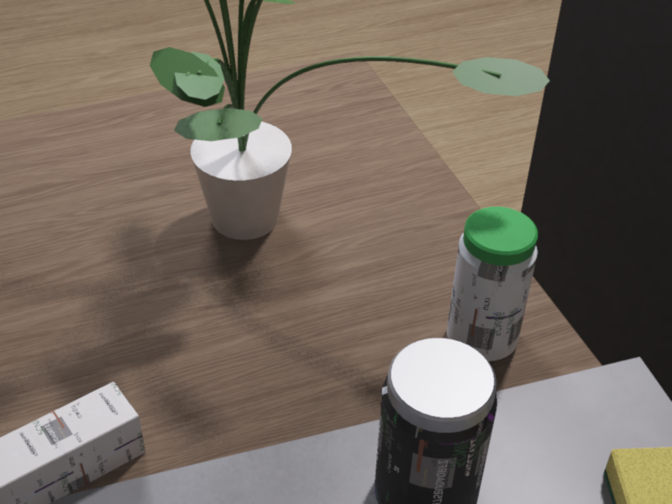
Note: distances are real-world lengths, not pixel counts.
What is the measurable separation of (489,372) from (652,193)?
0.62 meters

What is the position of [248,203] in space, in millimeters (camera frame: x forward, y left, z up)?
(871, 78, 43)

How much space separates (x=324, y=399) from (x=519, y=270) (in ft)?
0.60

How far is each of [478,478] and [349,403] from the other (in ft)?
0.48

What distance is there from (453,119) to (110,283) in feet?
4.74

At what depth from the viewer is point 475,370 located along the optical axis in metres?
0.62

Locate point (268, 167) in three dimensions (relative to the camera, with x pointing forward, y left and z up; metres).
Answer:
(0.859, 0.060, 0.074)

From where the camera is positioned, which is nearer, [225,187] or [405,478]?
[405,478]

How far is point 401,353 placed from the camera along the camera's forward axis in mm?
635

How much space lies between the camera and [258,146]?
88.2 cm

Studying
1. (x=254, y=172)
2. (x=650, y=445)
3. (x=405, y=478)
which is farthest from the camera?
(x=254, y=172)

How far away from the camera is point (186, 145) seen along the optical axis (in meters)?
1.02

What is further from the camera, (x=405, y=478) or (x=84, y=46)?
(x=84, y=46)

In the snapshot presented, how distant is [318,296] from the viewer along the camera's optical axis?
2.817 ft

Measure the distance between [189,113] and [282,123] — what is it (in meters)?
0.10

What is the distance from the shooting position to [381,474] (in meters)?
0.67

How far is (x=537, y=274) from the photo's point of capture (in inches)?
58.23

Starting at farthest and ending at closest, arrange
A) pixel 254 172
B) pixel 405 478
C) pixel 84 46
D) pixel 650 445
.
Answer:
pixel 84 46 → pixel 254 172 → pixel 650 445 → pixel 405 478

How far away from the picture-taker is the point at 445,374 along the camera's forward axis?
2.042 feet

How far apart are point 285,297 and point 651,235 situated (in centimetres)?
53.9

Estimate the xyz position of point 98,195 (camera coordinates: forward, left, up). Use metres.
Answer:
(0.954, 0.232, 0.055)

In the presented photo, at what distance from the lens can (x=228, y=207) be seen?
34.49 inches

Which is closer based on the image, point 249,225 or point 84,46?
point 249,225
